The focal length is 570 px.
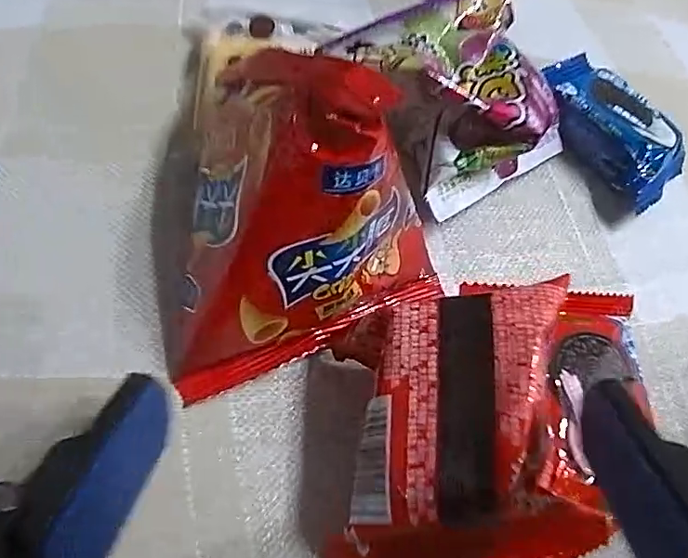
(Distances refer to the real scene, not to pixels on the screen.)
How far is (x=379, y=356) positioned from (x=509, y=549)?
0.218 feet

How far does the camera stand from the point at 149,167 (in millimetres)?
207

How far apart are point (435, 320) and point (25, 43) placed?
0.731 ft

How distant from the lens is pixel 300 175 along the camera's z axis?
0.459 ft

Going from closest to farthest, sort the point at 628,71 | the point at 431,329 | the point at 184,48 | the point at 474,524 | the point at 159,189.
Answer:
1. the point at 474,524
2. the point at 431,329
3. the point at 159,189
4. the point at 184,48
5. the point at 628,71

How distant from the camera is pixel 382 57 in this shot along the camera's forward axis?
0.642 feet

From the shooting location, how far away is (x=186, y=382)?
16.9cm

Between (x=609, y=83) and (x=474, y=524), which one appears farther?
(x=609, y=83)

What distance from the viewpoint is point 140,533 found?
0.475 ft

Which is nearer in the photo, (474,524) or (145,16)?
(474,524)

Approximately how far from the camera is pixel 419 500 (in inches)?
5.38

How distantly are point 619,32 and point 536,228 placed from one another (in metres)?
0.215

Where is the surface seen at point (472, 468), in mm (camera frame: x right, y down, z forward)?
(32, 49, 139)

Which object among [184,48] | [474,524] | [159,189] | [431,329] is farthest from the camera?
[184,48]

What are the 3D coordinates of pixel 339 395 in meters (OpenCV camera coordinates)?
(-0.002, 0.037, 0.180)

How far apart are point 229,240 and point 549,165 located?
0.165 meters

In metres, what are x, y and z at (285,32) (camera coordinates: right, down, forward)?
(-0.028, -0.115, 0.249)

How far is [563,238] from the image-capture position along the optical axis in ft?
0.754

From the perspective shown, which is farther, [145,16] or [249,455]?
[145,16]

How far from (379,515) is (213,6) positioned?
0.244m

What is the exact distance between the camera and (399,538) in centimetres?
13.8

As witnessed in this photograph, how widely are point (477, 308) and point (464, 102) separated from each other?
8.1 centimetres

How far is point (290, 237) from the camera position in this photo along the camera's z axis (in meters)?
0.149
